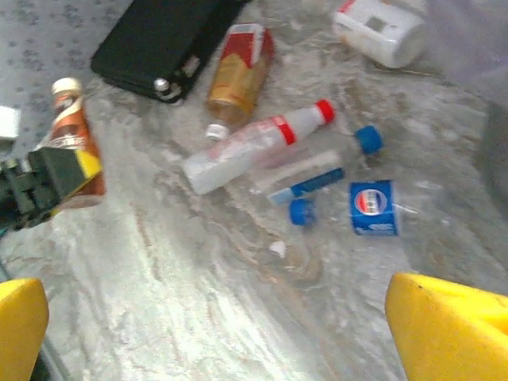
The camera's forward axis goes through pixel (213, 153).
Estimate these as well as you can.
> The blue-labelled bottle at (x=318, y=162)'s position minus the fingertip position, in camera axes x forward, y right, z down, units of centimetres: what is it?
32.7, 11.9, -2.5
